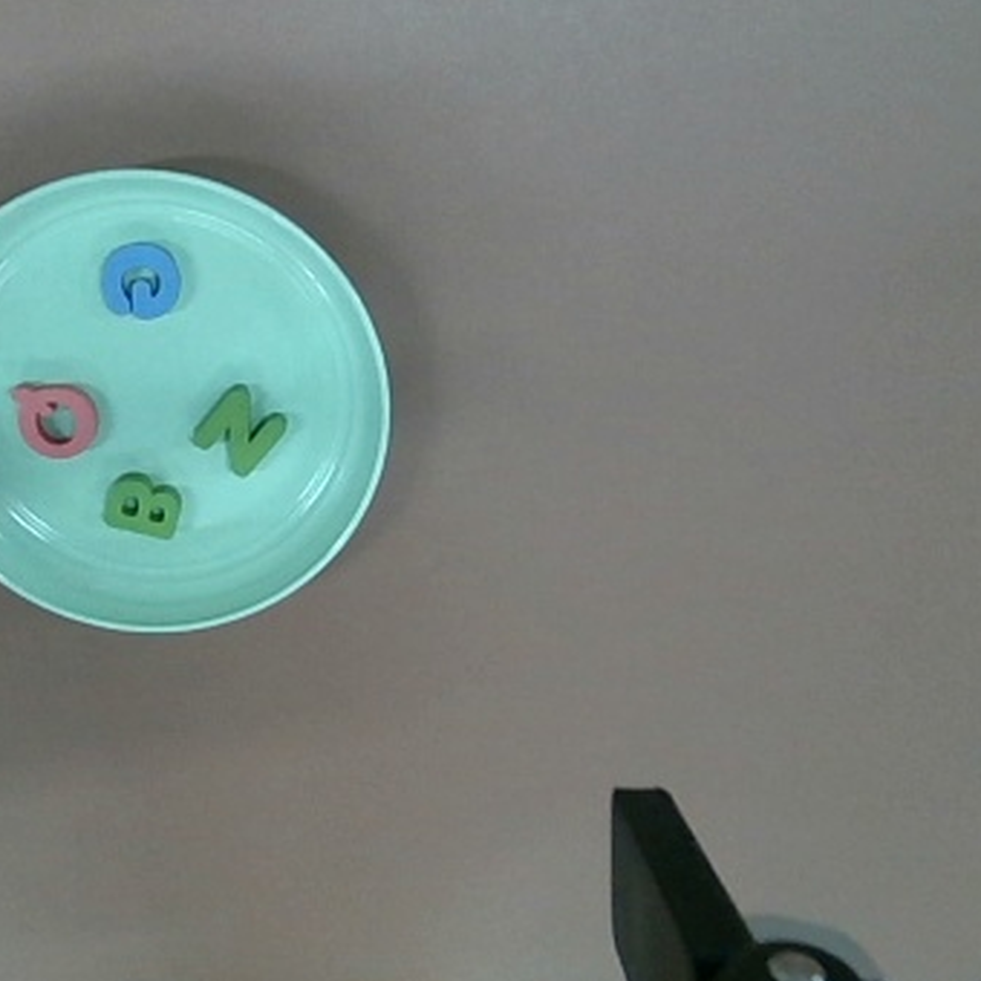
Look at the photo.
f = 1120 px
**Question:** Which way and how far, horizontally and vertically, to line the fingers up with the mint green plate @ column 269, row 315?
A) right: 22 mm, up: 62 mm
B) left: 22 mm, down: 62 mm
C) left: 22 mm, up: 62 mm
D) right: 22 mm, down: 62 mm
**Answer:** C

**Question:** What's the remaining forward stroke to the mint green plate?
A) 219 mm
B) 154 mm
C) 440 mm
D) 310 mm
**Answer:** D

